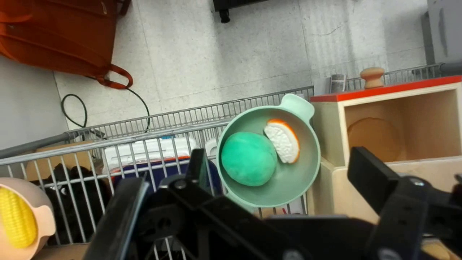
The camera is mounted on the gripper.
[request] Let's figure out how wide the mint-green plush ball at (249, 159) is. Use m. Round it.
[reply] 0.06
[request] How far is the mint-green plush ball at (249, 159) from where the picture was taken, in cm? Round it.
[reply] 29
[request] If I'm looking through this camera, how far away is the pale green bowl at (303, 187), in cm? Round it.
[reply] 31
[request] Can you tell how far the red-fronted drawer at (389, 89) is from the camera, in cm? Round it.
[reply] 25
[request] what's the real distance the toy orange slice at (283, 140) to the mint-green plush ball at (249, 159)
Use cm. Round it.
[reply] 5
